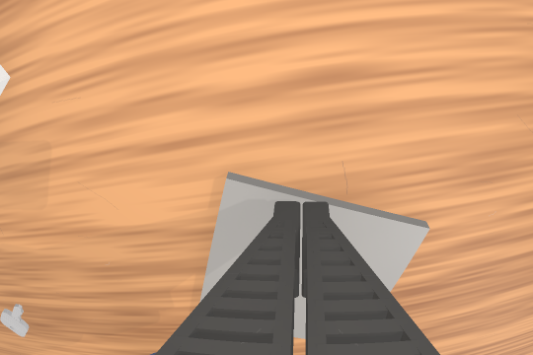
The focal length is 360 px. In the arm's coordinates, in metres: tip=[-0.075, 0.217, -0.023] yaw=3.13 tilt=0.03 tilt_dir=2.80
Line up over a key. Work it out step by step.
Key: at (15, 320)
Going straight down, the gripper lands at: (300, 198)
Gap right in the picture ≈ -0.185 m
Gap up in the picture ≈ -0.103 m
Picture right, in the arm's axes = (cos(yaw), sin(yaw)) = (cos(3.13), sin(3.13)) = (-1.000, 0.012)
Picture up, in the arm's axes = (-sin(yaw), cos(yaw)) = (-0.012, -1.000)
Move = gap right × picture right + gap up × picture up = -0.185 × (-1.000, 0.012) + (-0.103) × (-0.012, -1.000) = (0.186, 0.101) m
Target = tip + move = (-0.075, 0.217) + (0.186, 0.101) = (0.111, 0.318) m
Distance to move = √(0.186² + 0.101²) = 0.212 m
Lined up before moving (within 0.02 m)? 0.212 ≥ 0.02, so no
